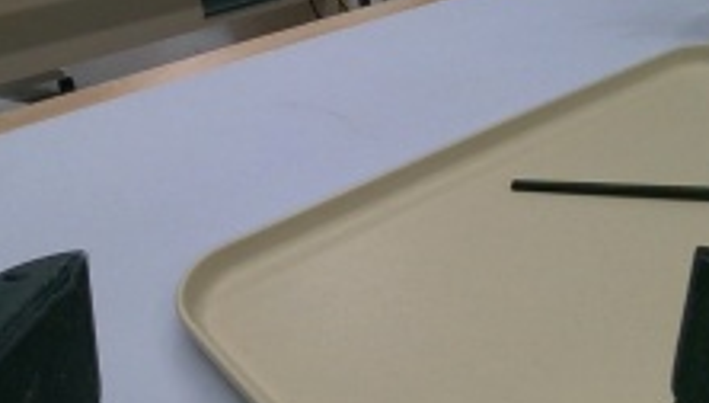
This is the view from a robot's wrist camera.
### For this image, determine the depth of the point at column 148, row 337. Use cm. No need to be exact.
25 cm

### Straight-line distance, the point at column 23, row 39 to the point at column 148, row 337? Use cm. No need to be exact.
131 cm

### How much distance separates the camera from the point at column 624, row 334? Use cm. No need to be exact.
24 cm

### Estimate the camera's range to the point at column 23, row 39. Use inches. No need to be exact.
54 in

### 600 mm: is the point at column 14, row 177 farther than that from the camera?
Nope

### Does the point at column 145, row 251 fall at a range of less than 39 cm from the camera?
Yep

